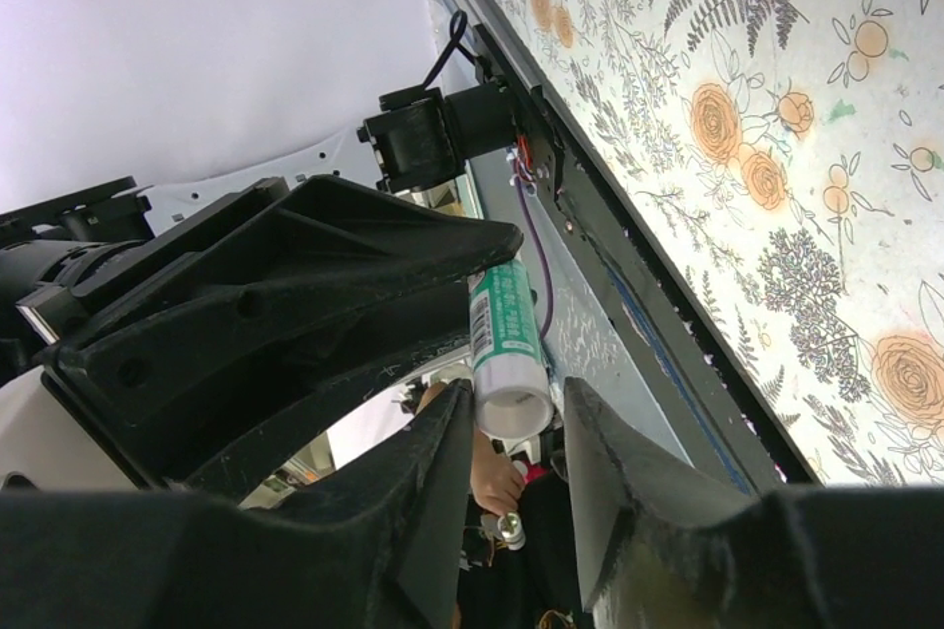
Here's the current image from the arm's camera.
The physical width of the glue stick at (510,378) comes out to 0.7 in.
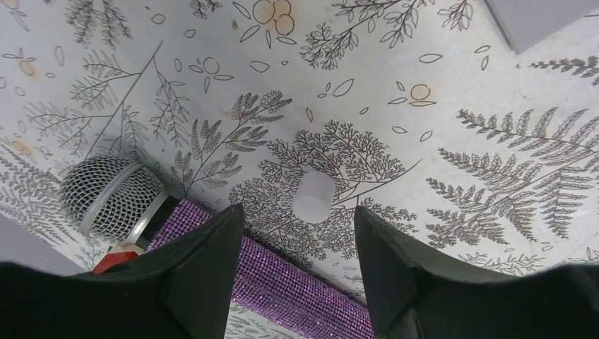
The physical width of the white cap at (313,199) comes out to 0.8 in.
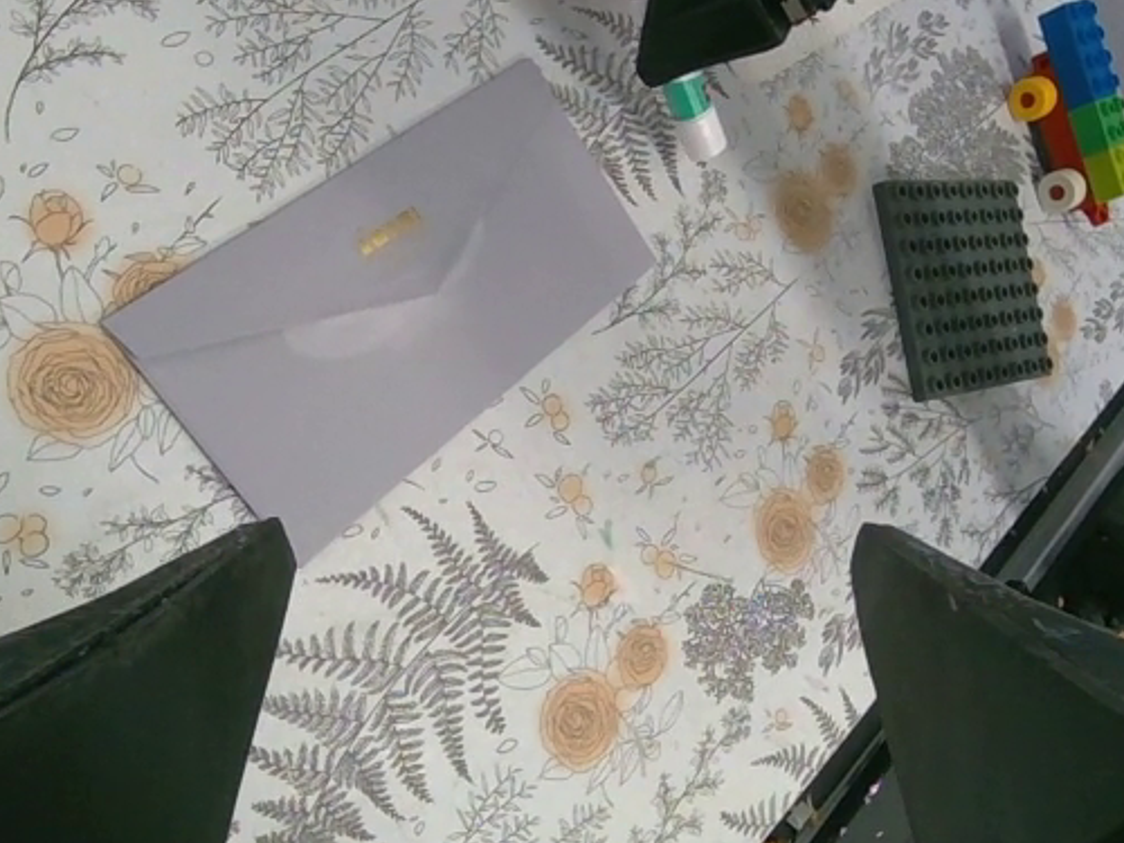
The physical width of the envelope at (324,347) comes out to 4.3 in.
